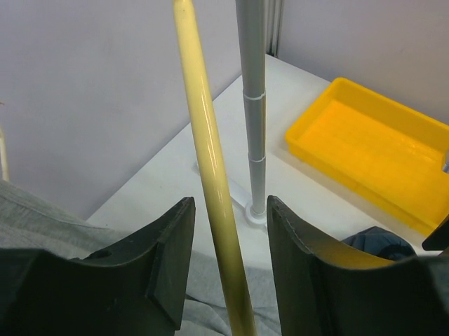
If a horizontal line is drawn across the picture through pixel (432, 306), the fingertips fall above it.
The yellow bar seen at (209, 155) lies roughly 4.2 cm from the fingertips.
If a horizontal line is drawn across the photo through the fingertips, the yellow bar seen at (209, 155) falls above it.
